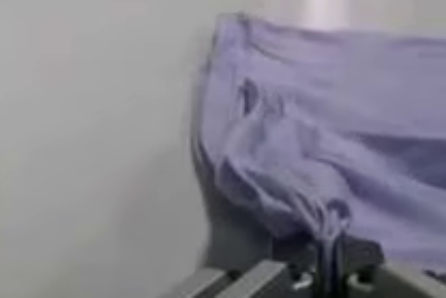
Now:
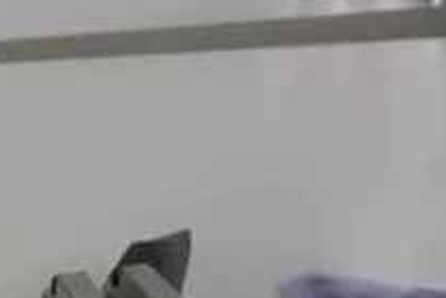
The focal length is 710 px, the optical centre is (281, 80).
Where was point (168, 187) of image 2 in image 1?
[129, 34]
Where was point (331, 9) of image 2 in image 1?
out of view
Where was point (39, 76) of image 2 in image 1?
out of view
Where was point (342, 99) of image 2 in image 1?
out of view
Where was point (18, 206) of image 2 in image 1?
[16, 34]
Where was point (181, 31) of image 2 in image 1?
out of view
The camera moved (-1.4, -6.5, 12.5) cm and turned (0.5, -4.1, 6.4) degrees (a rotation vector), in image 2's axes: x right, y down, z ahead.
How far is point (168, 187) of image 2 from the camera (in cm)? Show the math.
Match in image 1: (129, 34)
Lens distortion: small
Corrected for the turn = (129, 34) rotated by (-0.5, 4.1, -6.4) degrees = (178, 55)
Parallax in y = 55 - 187 = -132 px
Pixels from centre = 55 - 80 = -25 px
Depth = (focal length * move down - pixels from centre * move ahead) / parallax = (710 * (-6.5) - (-25) * 12.5) / (-132) = (-4615 - (-312.5)) / (-132) = -4302.5 / (-132) = 32.6 cm
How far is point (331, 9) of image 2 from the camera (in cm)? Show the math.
Match in image 1: out of view, so can't triangulate
Depth by eye: about 52.0 cm
